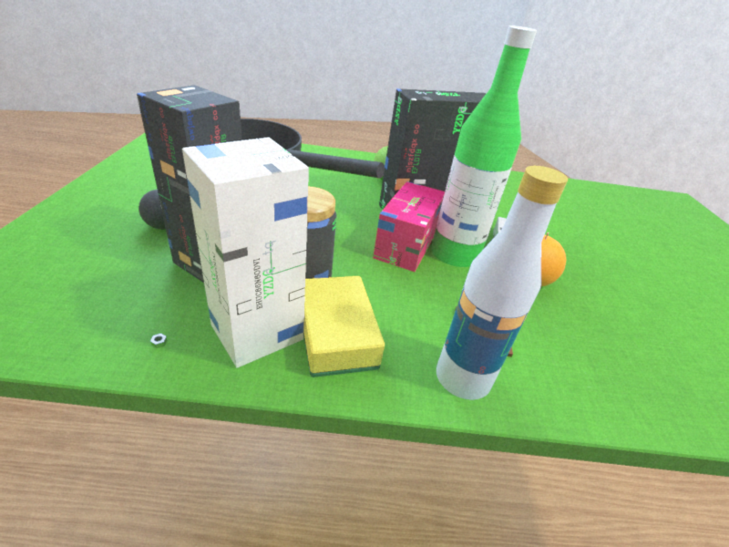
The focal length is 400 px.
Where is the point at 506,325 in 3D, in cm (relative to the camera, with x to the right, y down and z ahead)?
(12.2, 4.5, 34.7)

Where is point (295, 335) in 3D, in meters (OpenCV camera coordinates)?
(-0.074, 0.066, 0.436)

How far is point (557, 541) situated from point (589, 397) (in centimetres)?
100.0

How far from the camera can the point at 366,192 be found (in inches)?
29.77

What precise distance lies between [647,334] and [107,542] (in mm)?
1283

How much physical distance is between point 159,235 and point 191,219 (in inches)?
6.25

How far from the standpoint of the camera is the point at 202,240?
0.364 metres

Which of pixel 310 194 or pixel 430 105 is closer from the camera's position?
pixel 310 194

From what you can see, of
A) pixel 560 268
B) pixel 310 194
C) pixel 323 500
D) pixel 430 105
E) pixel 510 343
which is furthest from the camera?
pixel 323 500

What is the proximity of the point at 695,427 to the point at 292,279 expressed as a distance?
43.8 cm

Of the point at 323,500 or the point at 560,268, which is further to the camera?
the point at 323,500

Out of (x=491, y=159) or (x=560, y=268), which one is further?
(x=560, y=268)

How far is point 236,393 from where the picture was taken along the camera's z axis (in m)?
0.385

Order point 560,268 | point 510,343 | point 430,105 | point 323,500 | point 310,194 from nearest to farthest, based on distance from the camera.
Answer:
1. point 510,343
2. point 310,194
3. point 560,268
4. point 430,105
5. point 323,500

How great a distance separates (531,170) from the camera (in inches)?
11.71

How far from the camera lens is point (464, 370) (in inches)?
15.30

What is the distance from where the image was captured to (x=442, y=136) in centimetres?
61.1

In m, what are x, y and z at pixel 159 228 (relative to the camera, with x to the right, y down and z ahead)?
(-0.290, -0.064, 0.570)

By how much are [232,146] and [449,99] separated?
0.367 metres

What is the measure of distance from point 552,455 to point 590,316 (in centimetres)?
21.9

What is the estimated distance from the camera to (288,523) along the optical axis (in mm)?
1102

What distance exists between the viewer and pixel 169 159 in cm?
42.1

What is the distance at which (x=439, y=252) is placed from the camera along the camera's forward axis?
1.966 feet
